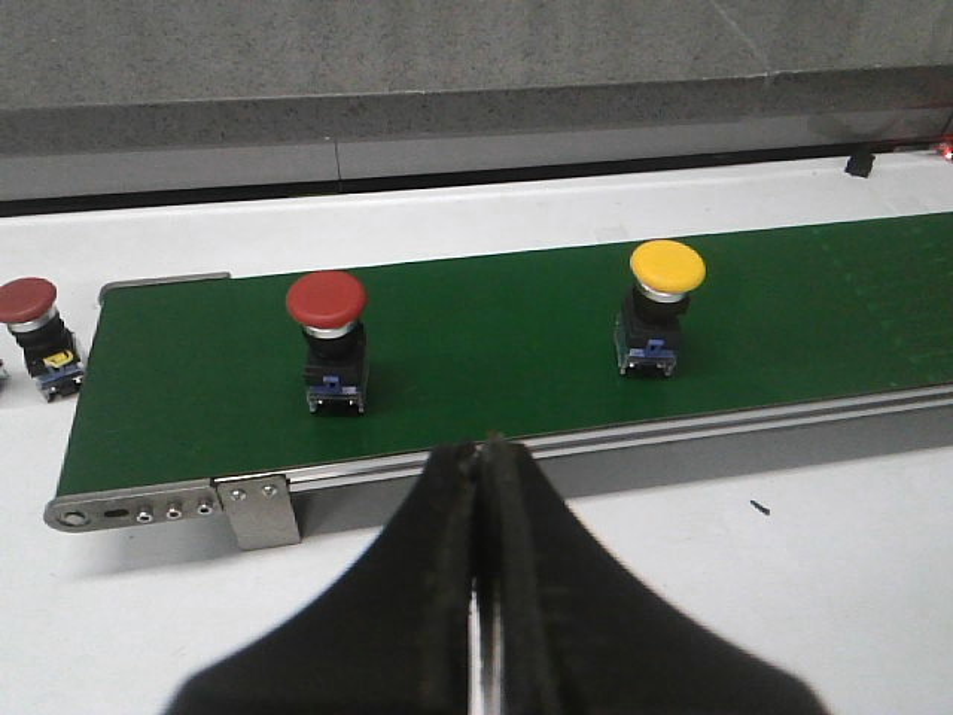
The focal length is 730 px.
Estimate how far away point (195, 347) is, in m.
0.428
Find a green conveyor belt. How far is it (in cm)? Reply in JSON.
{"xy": [806, 313], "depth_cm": 46.6}
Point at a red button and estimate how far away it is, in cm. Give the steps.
Position in the image: (325, 298)
Endpoints: (286, 300), (365, 300)
Size in the image = 365 - 286 = 79 px
Physical size ≈ 3.8 cm
Depth = focal length * physical size / size in the image = 730 * 3.8 / 79 = 35.1 cm
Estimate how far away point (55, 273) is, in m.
0.564
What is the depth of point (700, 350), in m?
0.441
